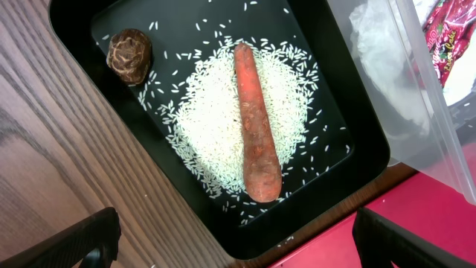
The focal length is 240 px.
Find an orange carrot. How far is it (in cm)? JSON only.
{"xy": [262, 168], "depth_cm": 21.8}
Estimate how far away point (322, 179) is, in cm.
26.8
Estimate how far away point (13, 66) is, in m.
0.20
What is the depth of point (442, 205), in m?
0.31
